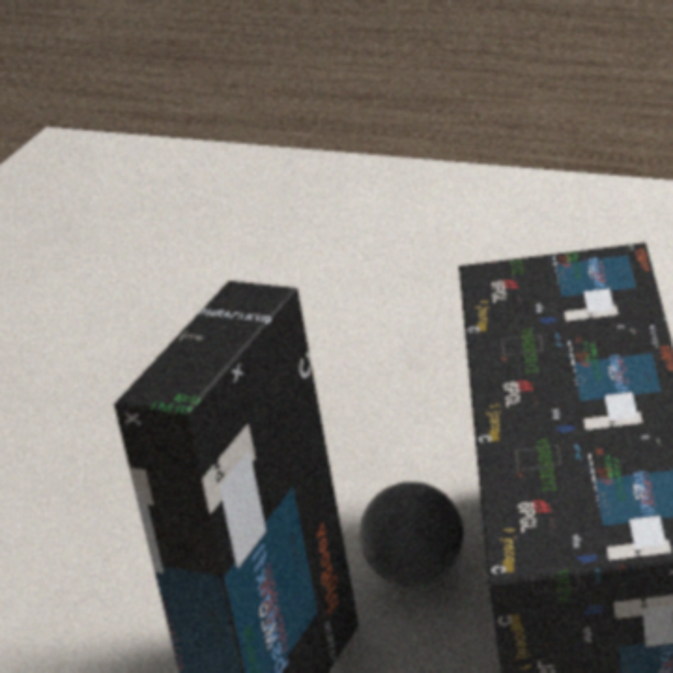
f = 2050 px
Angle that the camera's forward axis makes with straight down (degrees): 59 degrees
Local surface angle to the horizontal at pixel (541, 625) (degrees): 90 degrees
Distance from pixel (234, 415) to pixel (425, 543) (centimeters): 12.7 centimeters
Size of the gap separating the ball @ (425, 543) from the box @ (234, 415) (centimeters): 1.5 centimeters
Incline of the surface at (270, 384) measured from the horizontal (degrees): 90 degrees
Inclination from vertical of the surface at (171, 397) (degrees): 90 degrees
